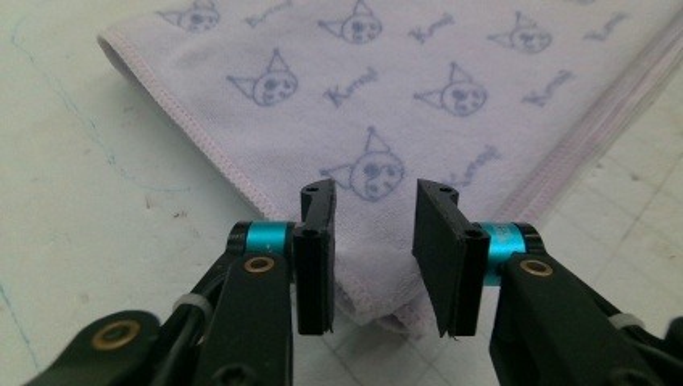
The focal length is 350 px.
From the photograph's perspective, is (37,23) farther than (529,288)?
Yes

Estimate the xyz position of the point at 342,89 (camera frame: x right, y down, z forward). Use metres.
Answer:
(0.000, -0.046, 0.154)

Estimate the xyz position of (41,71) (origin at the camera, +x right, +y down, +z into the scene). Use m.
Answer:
(-0.153, -0.062, 0.177)

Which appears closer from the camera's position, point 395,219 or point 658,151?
point 395,219

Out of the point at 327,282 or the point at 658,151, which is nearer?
the point at 327,282

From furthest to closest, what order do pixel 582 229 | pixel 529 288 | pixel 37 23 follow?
1. pixel 37 23
2. pixel 582 229
3. pixel 529 288

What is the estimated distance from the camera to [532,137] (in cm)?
14.4

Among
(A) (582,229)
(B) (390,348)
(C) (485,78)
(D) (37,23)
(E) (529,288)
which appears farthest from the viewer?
(D) (37,23)

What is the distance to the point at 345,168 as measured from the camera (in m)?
0.130

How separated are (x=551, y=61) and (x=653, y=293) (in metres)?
0.111

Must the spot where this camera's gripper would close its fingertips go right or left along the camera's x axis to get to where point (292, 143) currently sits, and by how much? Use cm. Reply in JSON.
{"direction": "left", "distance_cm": 2.8}

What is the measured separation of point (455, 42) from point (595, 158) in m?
0.083

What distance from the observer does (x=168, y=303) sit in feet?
0.395

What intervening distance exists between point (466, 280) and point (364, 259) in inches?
1.49

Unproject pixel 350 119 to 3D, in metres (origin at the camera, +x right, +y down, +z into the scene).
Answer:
(0.004, -0.030, 0.144)

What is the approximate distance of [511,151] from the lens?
0.139m

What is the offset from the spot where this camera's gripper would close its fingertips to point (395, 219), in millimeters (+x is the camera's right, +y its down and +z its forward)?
(9, 1, 5)

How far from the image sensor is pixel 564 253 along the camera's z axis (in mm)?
129

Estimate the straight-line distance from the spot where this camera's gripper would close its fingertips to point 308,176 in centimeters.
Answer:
2.8

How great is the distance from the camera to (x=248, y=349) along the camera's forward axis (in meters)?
0.050

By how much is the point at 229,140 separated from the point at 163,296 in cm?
6.2

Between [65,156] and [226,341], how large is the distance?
148mm

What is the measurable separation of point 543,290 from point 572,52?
0.530 feet

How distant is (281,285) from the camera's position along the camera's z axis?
64 millimetres

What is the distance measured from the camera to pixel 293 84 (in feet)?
0.501

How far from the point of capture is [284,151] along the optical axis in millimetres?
131

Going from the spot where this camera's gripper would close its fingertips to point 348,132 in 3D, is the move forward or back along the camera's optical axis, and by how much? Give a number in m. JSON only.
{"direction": "forward", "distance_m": 0.027}
